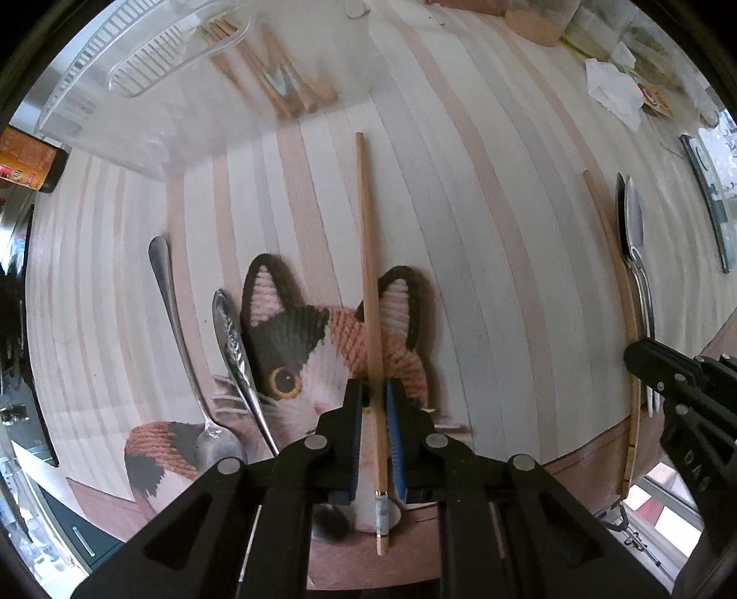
### Distance of the surface at (272, 374) from the lens? In centimeters, please.
12.9cm.

### So is the surface at (383, 382) further from the camera than 10cm, would you say?
Yes.

### Depth of the surface at (383, 380) from the viewer? In centimeters, please.
12.4cm.

